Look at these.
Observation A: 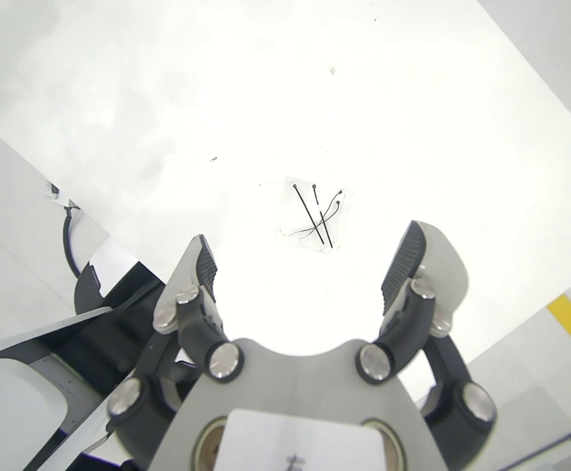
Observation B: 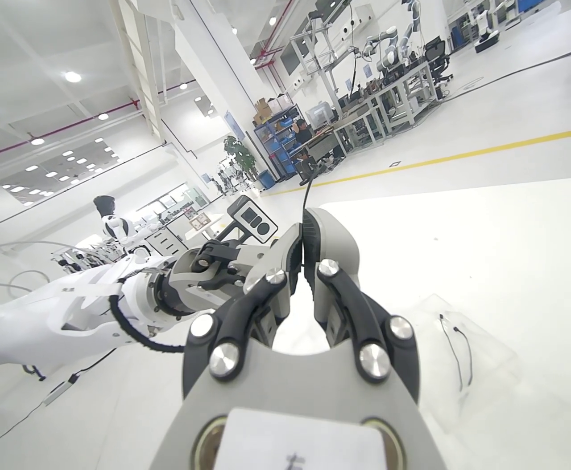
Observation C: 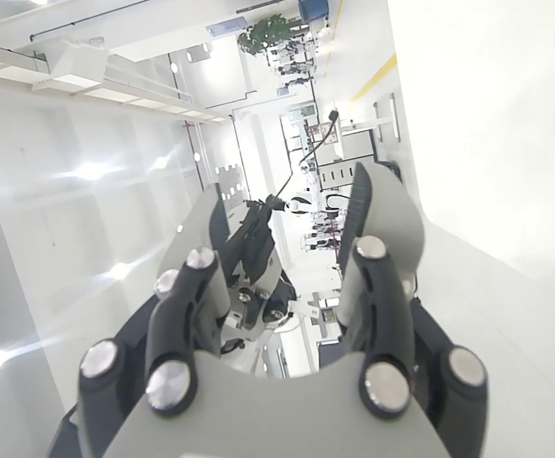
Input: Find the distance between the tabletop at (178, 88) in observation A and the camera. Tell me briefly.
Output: Around 11.2 inches.
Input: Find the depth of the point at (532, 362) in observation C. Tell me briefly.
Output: Maybe 63.0 inches.
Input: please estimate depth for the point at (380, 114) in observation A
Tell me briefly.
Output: Estimated at 10.9 inches.
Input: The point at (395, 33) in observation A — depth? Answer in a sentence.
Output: The point at (395, 33) in observation A sits about 10.2 inches away.
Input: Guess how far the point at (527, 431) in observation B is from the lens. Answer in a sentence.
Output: I'd estimate 6.6 inches.
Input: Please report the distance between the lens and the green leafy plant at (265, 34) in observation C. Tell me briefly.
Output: Somewhere near 190.4 inches.
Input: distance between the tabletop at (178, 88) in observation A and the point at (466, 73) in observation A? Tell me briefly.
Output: 15.6 inches or so.
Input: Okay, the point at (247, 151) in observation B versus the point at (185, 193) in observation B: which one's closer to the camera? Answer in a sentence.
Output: The point at (247, 151) in observation B is closest.
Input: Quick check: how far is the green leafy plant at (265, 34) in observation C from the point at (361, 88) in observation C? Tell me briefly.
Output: About 100.8 inches apart.
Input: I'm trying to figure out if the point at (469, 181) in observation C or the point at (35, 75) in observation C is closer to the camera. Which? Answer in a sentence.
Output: The point at (469, 181) in observation C is nearer the lens.
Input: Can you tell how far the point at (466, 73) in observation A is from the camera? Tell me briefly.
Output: Estimated at 10.3 inches.
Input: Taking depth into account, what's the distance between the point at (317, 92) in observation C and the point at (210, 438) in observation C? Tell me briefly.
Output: About 284.6 inches apart.
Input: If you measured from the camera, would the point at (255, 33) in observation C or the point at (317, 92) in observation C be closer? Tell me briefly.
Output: Going with the point at (255, 33) in observation C.
